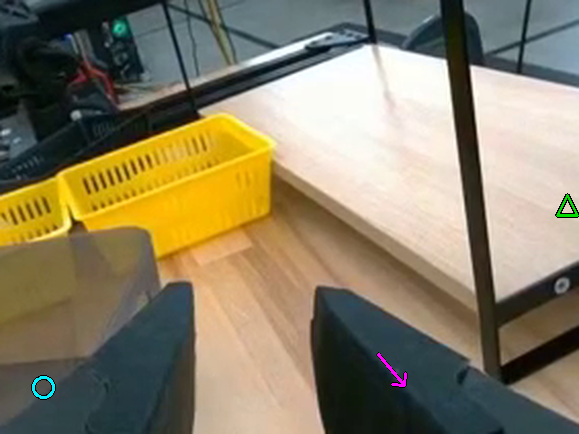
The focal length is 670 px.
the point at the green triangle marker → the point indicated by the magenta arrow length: 12 inches
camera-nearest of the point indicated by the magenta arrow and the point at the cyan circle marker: the point indicated by the magenta arrow
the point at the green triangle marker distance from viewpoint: 14 inches
